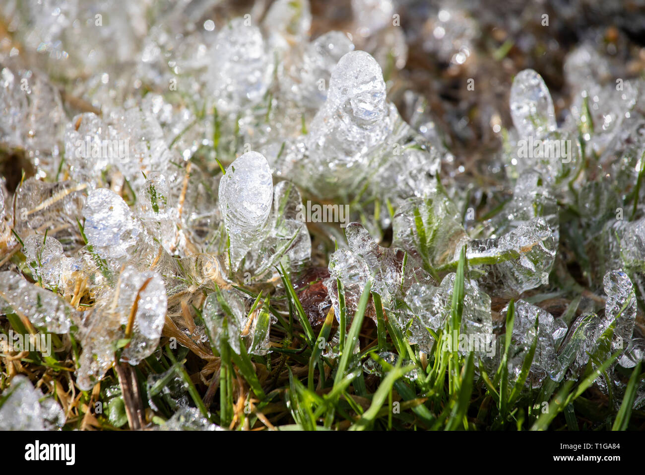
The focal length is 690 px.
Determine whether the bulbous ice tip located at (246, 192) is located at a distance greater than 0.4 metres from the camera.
Nope
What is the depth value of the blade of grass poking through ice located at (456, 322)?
0.176 metres
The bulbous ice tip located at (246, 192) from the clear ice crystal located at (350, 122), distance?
0.046 metres
